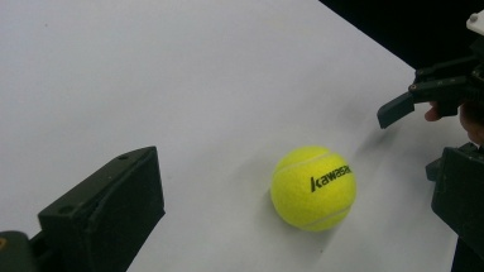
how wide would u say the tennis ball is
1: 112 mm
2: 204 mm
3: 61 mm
3: 61 mm
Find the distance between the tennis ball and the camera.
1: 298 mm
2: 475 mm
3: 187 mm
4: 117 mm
3: 187 mm
